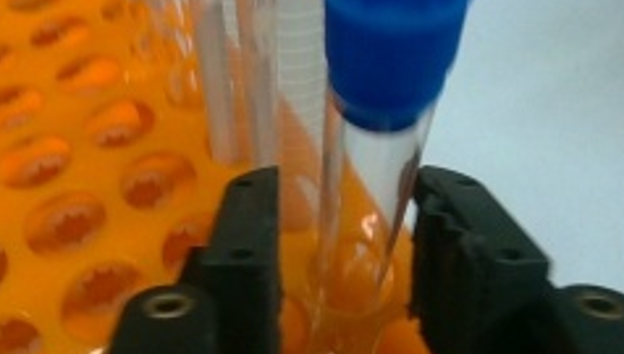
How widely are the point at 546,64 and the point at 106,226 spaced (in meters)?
0.188

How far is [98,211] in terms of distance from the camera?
0.420ft

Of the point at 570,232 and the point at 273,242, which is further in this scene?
the point at 570,232

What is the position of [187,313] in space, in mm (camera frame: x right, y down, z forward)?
(-15, 16, 66)

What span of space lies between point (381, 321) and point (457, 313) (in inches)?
1.17

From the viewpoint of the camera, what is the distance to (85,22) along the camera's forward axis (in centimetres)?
17.0

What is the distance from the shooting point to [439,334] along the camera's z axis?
81 mm

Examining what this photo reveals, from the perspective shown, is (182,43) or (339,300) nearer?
(339,300)

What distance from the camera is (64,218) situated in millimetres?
128

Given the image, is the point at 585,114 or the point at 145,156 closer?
the point at 145,156

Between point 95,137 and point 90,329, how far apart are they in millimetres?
52

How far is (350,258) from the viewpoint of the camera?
0.090 m

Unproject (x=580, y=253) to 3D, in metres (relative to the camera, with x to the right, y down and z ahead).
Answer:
(0.083, 0.024, 0.178)

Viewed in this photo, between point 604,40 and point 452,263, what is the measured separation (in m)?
0.209

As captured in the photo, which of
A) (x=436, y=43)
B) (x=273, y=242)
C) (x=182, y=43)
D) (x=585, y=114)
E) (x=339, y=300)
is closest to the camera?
(x=436, y=43)

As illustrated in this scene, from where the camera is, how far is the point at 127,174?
134 mm

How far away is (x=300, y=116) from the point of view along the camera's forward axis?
3.28 inches

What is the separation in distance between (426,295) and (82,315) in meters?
0.070

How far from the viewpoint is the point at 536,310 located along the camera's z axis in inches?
2.81

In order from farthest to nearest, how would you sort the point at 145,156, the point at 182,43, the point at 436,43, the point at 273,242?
the point at 182,43 → the point at 145,156 → the point at 273,242 → the point at 436,43

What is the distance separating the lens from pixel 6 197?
12.8cm

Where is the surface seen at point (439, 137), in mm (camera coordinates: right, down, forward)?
(46, -14, 208)
